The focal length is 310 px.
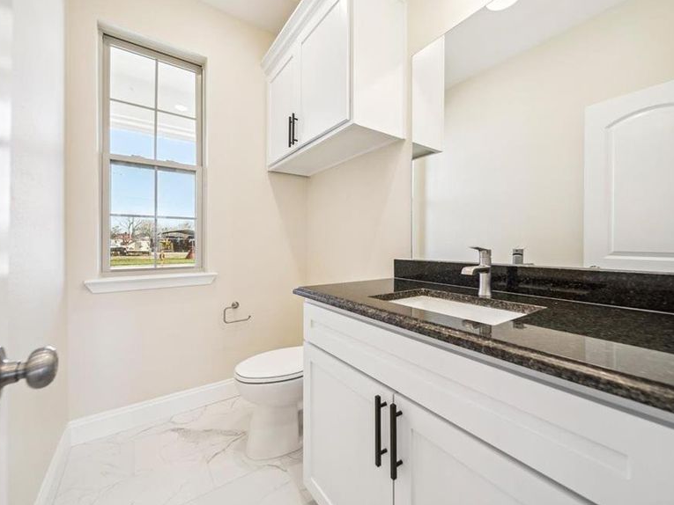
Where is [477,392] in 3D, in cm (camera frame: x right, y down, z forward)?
(30, 30, 66)

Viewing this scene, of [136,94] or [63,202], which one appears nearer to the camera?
[63,202]

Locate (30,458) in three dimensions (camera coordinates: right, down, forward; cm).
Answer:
(-114, 77, 117)

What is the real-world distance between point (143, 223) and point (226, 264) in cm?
58

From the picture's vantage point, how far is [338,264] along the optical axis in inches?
86.2

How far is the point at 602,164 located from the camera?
1.00 meters

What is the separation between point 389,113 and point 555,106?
0.73 metres

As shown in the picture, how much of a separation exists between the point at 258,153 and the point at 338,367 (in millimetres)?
1778

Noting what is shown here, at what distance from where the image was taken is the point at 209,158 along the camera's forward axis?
2.10 metres

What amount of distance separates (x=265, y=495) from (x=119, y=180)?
192 centimetres

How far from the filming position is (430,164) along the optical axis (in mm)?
1558

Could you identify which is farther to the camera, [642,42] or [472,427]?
[642,42]

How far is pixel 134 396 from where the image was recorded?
1.92m

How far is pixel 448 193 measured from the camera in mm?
1480

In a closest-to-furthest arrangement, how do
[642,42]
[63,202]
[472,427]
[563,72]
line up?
[472,427]
[642,42]
[563,72]
[63,202]

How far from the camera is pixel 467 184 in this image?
1403 mm

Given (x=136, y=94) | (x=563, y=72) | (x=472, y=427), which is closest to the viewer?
(x=472, y=427)

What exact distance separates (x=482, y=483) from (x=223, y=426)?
1.69m

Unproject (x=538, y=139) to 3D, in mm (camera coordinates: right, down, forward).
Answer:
(772, -433, 1166)

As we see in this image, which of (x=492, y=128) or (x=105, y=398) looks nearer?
(x=492, y=128)

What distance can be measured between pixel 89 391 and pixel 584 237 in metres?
2.53

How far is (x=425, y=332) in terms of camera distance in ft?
2.46

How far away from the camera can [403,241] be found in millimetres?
1691
